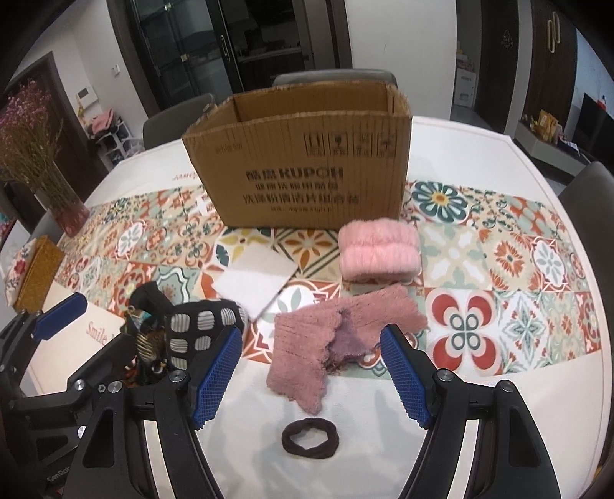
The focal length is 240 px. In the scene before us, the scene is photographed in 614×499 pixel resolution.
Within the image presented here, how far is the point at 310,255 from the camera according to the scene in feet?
0.911

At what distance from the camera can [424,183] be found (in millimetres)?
325

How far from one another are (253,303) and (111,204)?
23.93 inches

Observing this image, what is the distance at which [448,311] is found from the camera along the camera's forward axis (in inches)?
8.36

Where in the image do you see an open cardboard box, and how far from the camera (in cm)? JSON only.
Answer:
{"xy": [303, 169], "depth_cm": 21.8}

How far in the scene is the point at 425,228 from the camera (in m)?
0.276

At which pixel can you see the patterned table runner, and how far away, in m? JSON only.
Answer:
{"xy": [510, 261], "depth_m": 0.228}

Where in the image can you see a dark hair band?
[310, 443]

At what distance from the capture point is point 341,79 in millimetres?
507

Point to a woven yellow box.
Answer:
(37,276)

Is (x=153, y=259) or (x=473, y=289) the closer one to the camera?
(x=473, y=289)

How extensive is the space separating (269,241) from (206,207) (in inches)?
6.15

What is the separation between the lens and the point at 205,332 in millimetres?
190

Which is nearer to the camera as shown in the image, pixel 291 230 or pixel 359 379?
pixel 359 379

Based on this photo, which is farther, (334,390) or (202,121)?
(202,121)

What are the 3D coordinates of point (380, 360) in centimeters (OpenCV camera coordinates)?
(6.5, 8.9, 19.9)

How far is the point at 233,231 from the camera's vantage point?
321mm

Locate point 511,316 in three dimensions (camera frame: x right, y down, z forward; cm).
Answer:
(22.7, 5.9, 19.1)

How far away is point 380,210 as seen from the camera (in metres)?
0.246

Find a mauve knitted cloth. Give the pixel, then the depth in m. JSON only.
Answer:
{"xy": [330, 334], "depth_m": 0.194}

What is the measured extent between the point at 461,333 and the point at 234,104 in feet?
1.376

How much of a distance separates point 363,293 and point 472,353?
134 millimetres

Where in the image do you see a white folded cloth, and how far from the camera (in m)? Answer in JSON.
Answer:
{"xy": [255, 278], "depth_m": 0.264}
